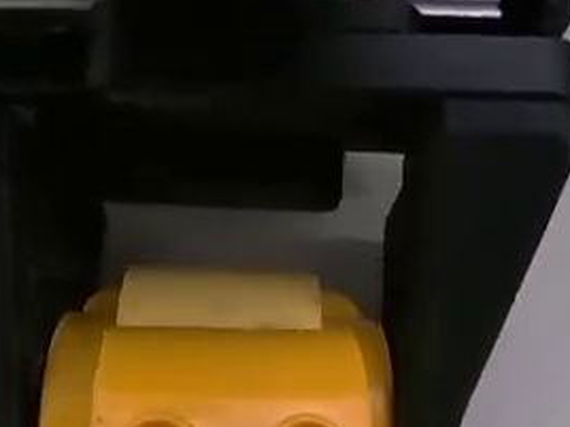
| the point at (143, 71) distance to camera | 0.11 meters |
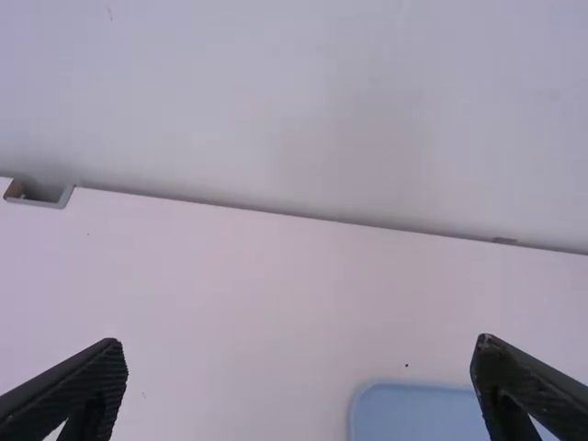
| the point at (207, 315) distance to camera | 0.36 meters |
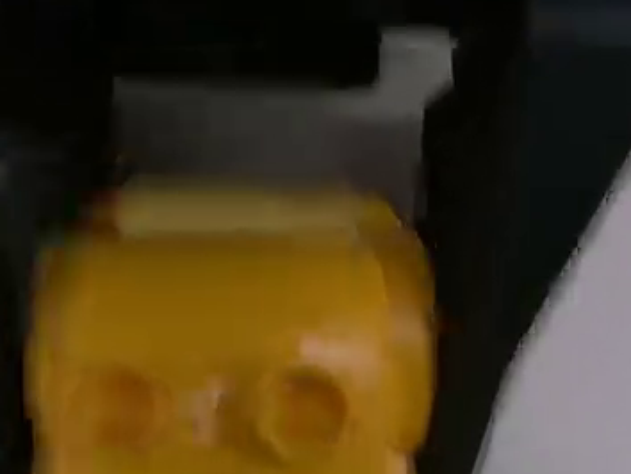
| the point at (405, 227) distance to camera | 0.10 meters |
